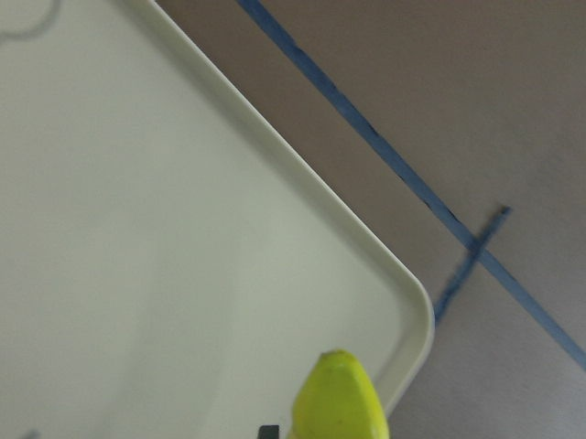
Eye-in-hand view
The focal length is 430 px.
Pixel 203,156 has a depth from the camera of 22.2 cm.
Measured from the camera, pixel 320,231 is 24.8 cm away.
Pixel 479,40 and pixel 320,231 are 17.3 cm apart.
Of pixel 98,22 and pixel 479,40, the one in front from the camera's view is pixel 98,22.
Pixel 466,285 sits 29.2 cm from the camera.
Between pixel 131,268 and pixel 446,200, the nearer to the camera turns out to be pixel 131,268.
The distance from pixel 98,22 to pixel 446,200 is 22.5 cm.
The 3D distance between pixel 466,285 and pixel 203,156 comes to 19.6 cm.
